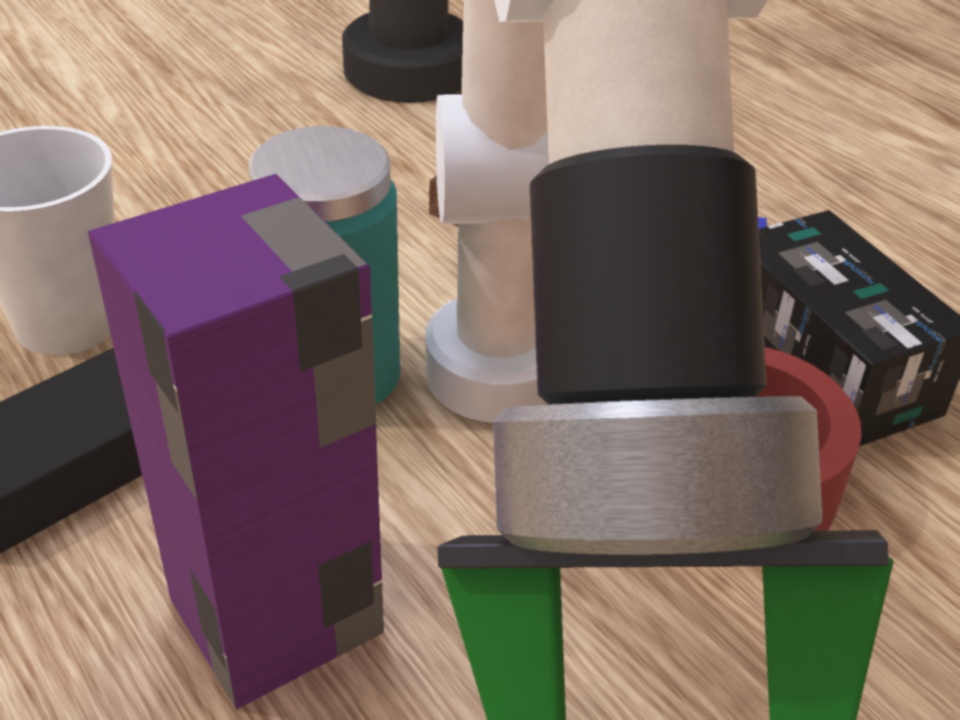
camera-to-spot at pixel (709, 531) distance: 25.4 cm
d(the box at pixel (252, 424), the cup at pixel (53, 236)): 25.7 cm
lens-to-spot at pixel (241, 670) distance: 47.5 cm
the box at pixel (252, 424) distance from viewpoint: 40.1 cm
depth of the cup at pixel (53, 236): 59.9 cm
